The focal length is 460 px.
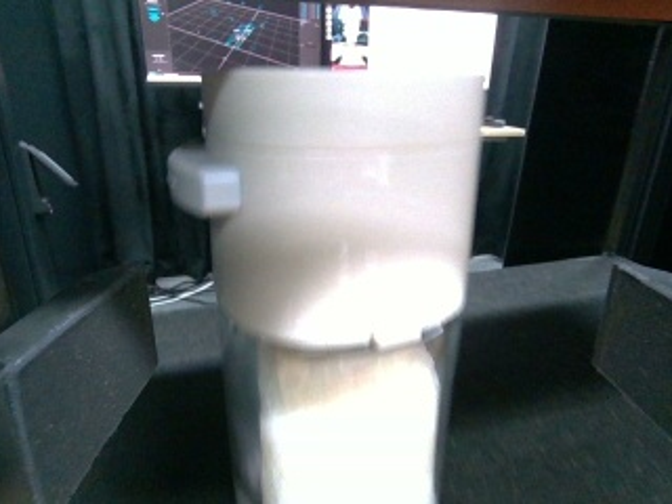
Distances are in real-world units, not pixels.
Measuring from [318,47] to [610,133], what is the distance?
99.4cm

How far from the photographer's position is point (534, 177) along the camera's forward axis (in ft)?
3.75

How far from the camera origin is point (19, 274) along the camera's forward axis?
117.9cm

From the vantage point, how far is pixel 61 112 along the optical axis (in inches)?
60.13

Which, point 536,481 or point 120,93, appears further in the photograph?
point 120,93

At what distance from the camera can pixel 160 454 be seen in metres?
0.36

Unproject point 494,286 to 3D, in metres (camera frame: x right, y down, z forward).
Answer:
(0.232, 0.051, 0.671)

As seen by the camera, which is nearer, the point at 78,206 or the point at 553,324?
the point at 553,324

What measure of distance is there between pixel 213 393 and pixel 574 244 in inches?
44.34

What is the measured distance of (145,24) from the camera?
1.52 meters

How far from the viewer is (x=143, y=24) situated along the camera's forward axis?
1.51 meters

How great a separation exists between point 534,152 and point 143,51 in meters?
1.30

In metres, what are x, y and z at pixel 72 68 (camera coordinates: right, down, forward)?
(-0.926, -0.646, 1.575)

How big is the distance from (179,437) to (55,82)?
1.55m

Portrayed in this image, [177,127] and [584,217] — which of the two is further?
[177,127]

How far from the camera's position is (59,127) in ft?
4.93

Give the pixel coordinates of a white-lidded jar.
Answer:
(339, 221)

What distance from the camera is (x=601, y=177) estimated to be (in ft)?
3.96
